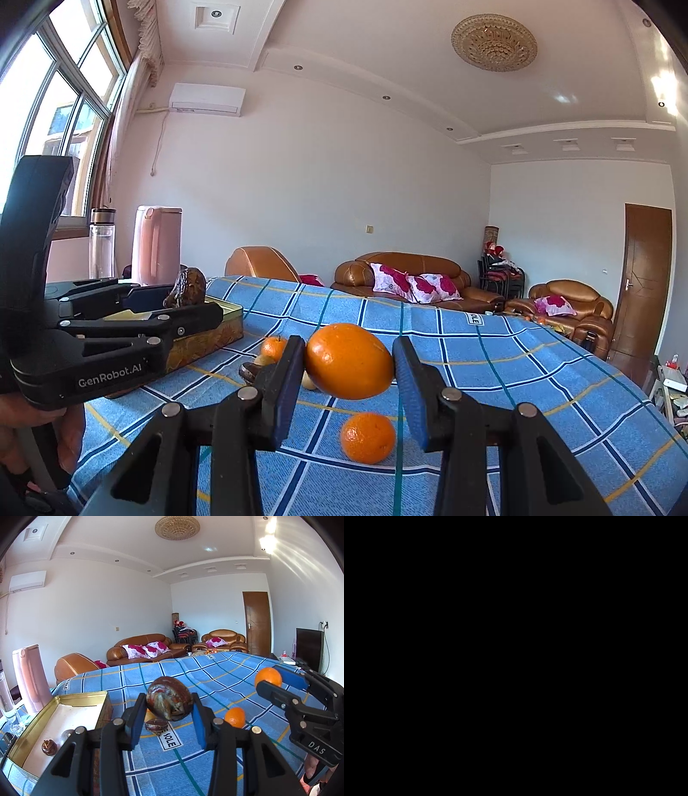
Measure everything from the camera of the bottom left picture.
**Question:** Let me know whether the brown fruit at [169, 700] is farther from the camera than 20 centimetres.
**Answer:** No

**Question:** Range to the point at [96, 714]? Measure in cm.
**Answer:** 29.0 centimetres.

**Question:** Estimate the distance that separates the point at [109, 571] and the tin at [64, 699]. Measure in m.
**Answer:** Just about 3.250 metres.

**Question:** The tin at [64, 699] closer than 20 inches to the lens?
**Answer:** Yes

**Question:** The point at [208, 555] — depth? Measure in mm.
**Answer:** I'd estimate 2429 millimetres.

